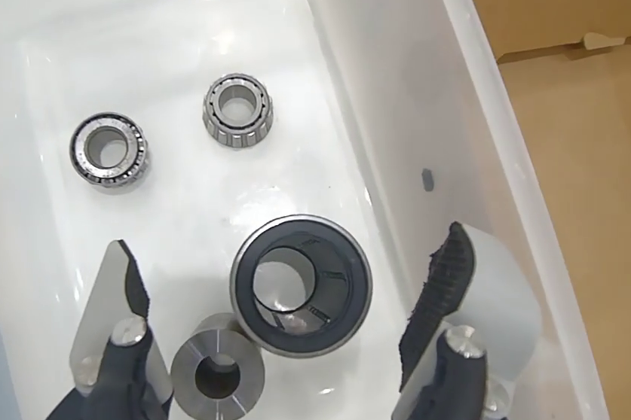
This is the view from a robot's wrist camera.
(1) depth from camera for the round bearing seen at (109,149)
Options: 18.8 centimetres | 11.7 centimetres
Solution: 18.8 centimetres
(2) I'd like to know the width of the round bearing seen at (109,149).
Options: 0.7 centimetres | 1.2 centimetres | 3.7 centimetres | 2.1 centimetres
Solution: 3.7 centimetres
